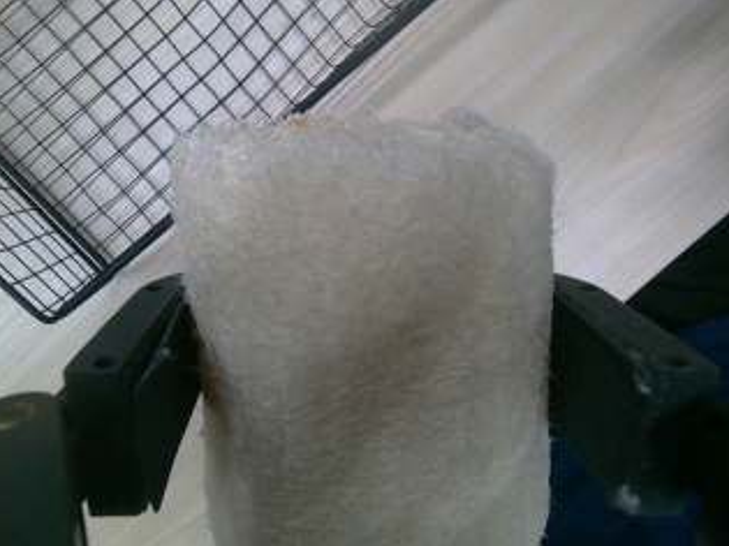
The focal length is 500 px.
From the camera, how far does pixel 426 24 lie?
0.254m

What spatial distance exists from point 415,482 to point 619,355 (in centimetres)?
3.5

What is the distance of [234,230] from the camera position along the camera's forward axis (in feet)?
0.220

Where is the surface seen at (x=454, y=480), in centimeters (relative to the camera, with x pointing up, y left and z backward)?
(-3.2, -1.4, -7.8)

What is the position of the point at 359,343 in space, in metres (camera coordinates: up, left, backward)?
(-0.010, 0.001, -0.071)

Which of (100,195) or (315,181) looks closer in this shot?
(315,181)

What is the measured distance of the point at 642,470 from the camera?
72 mm

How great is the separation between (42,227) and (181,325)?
19.8 centimetres

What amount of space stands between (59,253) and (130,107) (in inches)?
3.15

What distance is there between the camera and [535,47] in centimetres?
26.9

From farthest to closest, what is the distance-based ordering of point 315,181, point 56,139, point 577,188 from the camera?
1. point 577,188
2. point 56,139
3. point 315,181

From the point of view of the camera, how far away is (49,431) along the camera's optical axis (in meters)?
0.057

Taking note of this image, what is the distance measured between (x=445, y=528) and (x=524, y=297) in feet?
0.123

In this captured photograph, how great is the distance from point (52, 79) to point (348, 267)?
0.742ft

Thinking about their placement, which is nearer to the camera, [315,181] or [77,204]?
[315,181]

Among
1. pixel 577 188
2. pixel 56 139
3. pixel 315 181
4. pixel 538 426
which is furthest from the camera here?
pixel 577 188

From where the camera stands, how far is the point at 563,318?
0.087 m

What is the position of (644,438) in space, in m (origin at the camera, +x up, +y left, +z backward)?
(-0.022, -0.037, -0.071)

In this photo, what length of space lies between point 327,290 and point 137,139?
0.205 metres

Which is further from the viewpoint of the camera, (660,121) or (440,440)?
(660,121)

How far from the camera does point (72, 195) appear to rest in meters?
0.230

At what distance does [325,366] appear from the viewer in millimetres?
71

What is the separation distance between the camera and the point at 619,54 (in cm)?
28.0
